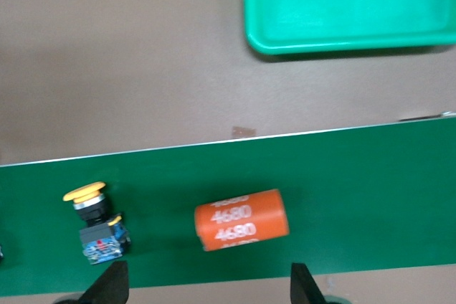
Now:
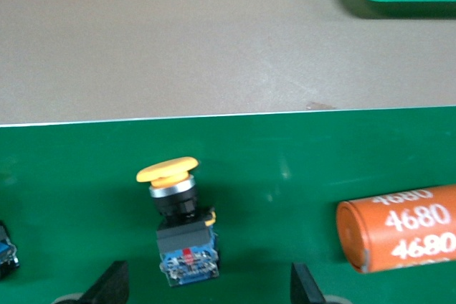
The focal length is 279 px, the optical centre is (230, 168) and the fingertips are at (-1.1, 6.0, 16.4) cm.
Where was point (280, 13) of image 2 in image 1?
[205, 63]
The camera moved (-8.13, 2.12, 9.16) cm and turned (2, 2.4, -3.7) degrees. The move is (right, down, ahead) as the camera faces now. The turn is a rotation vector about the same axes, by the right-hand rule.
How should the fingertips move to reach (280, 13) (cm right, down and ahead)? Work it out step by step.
Same point in image 1: (205, 63)
Lens distortion: small
Corrected for the turn = (205, 63) rotated by (-2, -2.4, 3.7) degrees = (200, 72)
Shift in x = 200 − 280 = -80 px
Pixels from centre = 200 − 230 = -30 px
Depth = (focal length × move right − pixels from centre × move ahead) ÷ shift = (279 × (-8.13) − (-30) × 9.16) ÷ (-80) = (-2268.27 − (-274.8)) ÷ (-80) = -1993.47 ÷ (-80) = 24.9 cm
Right of the camera ≈ 4.6 cm
Down from the camera ≈ -14.0 cm
Offset = (right, down, depth) − fingertips = (4.6, -14.0, 24.9) − (-1.1, 6.0, 16.4) = (5.7, -20.0, 8.5) cm
Would the fingertips close on that exact spot? no
